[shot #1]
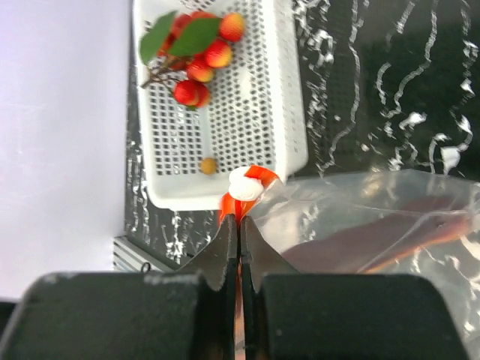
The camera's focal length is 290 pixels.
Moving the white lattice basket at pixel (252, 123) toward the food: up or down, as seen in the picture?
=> Up
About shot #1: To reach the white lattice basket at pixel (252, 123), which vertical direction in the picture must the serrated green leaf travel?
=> Down
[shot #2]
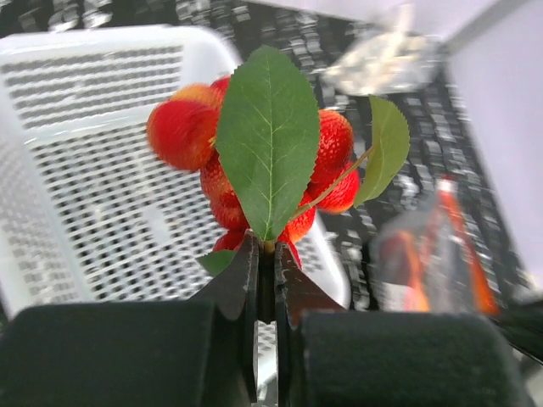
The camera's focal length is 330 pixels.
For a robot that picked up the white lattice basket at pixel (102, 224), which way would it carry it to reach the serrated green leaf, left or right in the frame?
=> Right
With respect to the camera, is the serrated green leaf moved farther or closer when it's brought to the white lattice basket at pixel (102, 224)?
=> Farther
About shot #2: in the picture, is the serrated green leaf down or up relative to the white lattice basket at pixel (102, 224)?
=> Up
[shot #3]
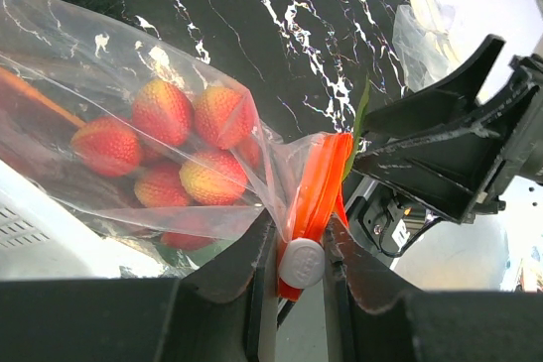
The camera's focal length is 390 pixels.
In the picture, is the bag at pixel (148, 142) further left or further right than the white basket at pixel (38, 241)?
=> Right
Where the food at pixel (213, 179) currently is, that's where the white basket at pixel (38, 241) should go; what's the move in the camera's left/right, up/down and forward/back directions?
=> 10.0 centimeters to the right, 3.5 centimeters up, 0.8 centimeters forward
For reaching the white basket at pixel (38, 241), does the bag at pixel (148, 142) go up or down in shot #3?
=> Down
